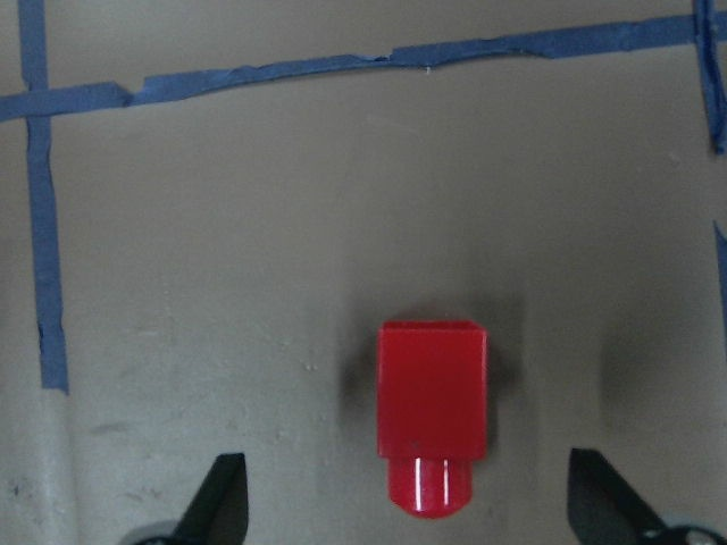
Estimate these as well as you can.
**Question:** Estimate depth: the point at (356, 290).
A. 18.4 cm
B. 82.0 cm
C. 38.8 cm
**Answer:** A. 18.4 cm

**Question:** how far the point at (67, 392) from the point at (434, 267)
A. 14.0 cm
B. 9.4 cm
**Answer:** A. 14.0 cm

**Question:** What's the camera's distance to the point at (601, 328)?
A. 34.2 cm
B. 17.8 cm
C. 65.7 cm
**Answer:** B. 17.8 cm

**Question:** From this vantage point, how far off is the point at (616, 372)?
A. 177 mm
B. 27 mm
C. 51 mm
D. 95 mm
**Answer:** A. 177 mm

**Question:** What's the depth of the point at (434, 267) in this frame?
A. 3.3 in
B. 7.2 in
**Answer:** B. 7.2 in

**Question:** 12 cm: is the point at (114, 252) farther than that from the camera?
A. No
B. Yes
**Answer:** B. Yes

